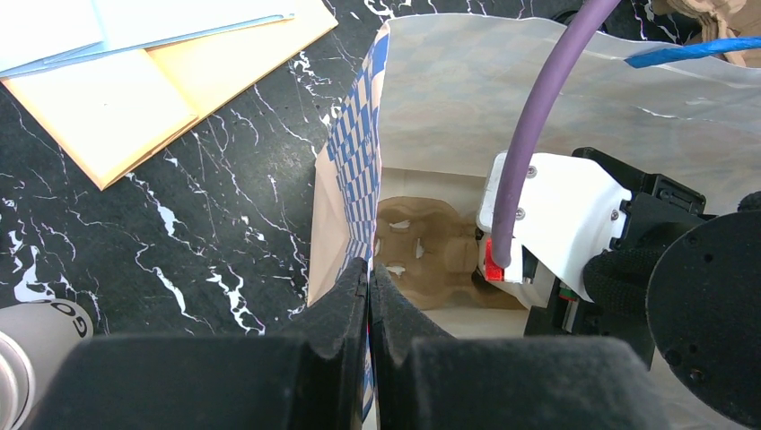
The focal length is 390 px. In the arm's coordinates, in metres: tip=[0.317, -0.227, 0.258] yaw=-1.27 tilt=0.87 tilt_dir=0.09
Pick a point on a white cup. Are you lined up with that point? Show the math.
White cup: pixel (46, 326)
Going straight down, the gripper lands at: (315, 230)
Gap right in the picture ≈ -0.200 m
Gap up in the picture ≈ -0.066 m
Picture right, in the arm's axes = (cos(yaw), sin(yaw)) = (cos(-1.27), sin(-1.27)) = (0.296, -0.955)
Picture up, in the arm's axes = (-sin(yaw), cos(yaw)) = (0.955, 0.296)
Move = gap right × picture right + gap up × picture up = -0.200 × (0.296, -0.955) + (-0.066) × (0.955, 0.296) = (-0.122, 0.171) m
Target = tip + move = (0.317, -0.227) + (-0.122, 0.171) = (0.195, -0.056) m
Distance to move = √((-0.122)² + 0.171²) = 0.210 m
Lined up (within 0.02 m)? 0.210 ≥ 0.02, so no
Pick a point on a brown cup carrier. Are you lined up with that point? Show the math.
Brown cup carrier: pixel (426, 245)
Going straight down, the gripper lands at: (315, 230)
Gap right in the picture ≈ 0.110 m
Gap up in the picture ≈ -0.017 m
Picture right, in the arm's axes = (cos(yaw), sin(yaw)) = (cos(-1.27), sin(-1.27)) = (0.296, -0.955)
Picture up, in the arm's axes = (-sin(yaw), cos(yaw)) = (0.955, 0.296)
Move = gap right × picture right + gap up × picture up = 0.110 × (0.296, -0.955) + (-0.017) × (0.955, 0.296) = (0.016, -0.110) m
Target = tip + move = (0.317, -0.227) + (0.016, -0.110) = (0.333, -0.337) m
Distance to move = √(0.016² + (-0.110)²) = 0.111 m
Lined up (within 0.02 m)? 0.111 ≥ 0.02, so no
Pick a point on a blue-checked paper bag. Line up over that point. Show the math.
Blue-checked paper bag: pixel (669, 116)
Going straight down, the gripper lands at: (315, 230)
Gap right in the picture ≈ 0.186 m
Gap up in the picture ≈ 0.074 m
Picture right, in the arm's axes = (cos(yaw), sin(yaw)) = (cos(-1.27), sin(-1.27)) = (0.296, -0.955)
Picture up, in the arm's axes = (-sin(yaw), cos(yaw)) = (0.955, 0.296)
Move = gap right × picture right + gap up × picture up = 0.186 × (0.296, -0.955) + 0.074 × (0.955, 0.296) = (0.126, -0.156) m
Target = tip + move = (0.317, -0.227) + (0.126, -0.156) = (0.443, -0.383) m
Distance to move = √(0.126² + (-0.156)²) = 0.201 m
Already lined up (within 0.02 m)? 0.201 ≥ 0.02, so no
